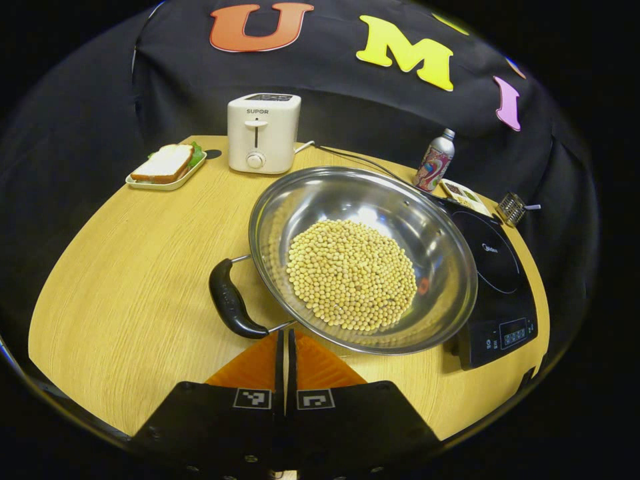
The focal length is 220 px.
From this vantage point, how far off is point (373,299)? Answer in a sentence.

That's 22.3 cm.

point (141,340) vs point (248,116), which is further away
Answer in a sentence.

It's point (248,116).

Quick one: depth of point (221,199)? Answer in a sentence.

I'd estimate 29.3 cm.

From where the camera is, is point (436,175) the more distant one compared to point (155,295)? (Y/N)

Y

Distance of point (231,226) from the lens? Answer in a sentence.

Its depth is about 26.2 cm.

